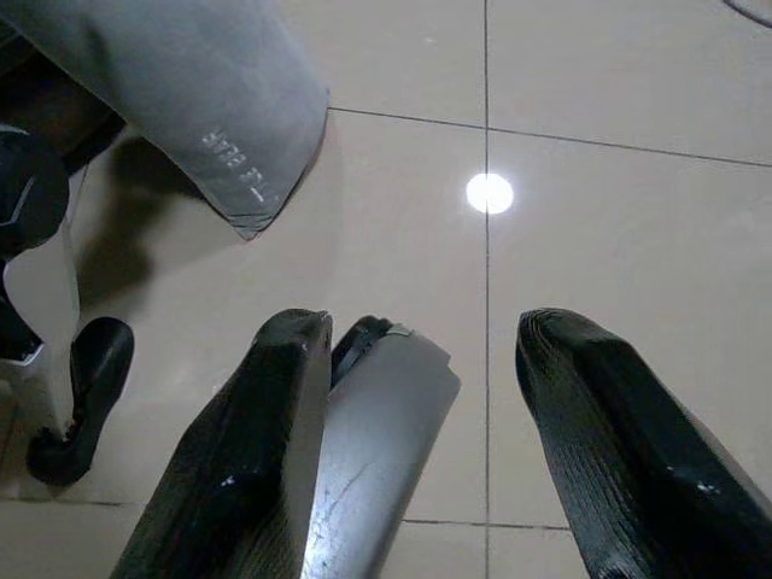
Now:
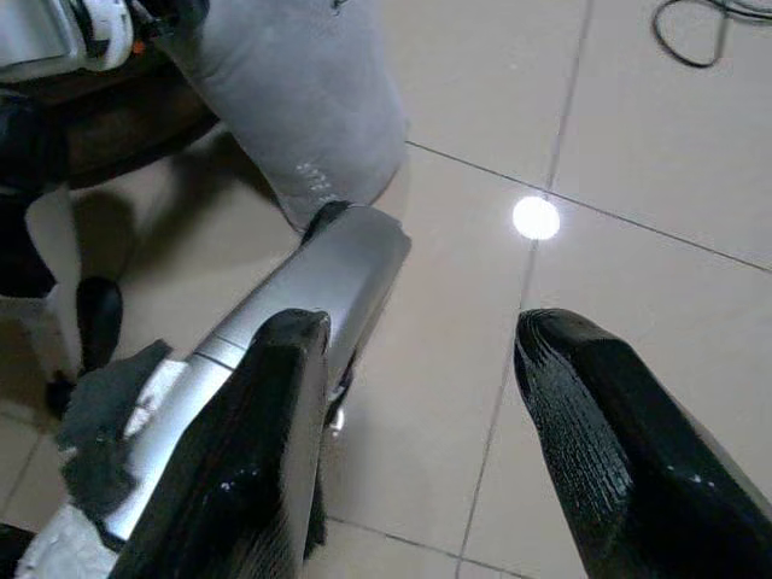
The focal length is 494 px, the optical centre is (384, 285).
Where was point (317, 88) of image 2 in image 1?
[198, 41]
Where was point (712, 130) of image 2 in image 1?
[635, 35]
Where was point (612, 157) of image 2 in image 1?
[542, 81]
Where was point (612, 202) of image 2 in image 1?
[553, 125]
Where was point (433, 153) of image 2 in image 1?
[357, 114]
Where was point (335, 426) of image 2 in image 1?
hidden
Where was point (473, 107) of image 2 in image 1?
[388, 60]
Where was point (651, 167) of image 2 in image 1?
[584, 82]
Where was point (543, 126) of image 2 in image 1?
[465, 64]
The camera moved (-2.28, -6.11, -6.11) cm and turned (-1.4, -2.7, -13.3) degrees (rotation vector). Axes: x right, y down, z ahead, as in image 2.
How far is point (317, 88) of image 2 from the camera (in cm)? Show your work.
In image 1: (198, 41)
Lens distortion: small
Corrected for the turn = (198, 41) rotated by (1.4, 2.7, 13.3) degrees = (284, -4)
Shift in y = -4 - 88 = -92 px
Pixels from centre = -4 - 285 = -289 px
Depth = (focal length · move down - pixels from centre · move ahead) / shift = (494 · (-6.11) - (-289) · (-6.11)) / (-92) = (-3018.34 - 1765.79) / (-92) = -4784.13 / (-92) = 52.0 cm
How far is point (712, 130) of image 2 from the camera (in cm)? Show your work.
In image 1: (635, 35)
Lens distortion: small
Corrected for the turn = (635, 35) rotated by (1.4, 2.7, 13.3) degrees = (723, 83)
Shift in y = 83 - 130 = -47 px
Pixels from centre = 83 - 285 = -202 px
Depth = (focal length · move down - pixels from centre · move ahead) / shift = (494 · (-6.11) - (-202) · (-6.11)) / (-47) = (-3018.34 - 1234.22) / (-47) = -4252.56 / (-47) = 90.5 cm
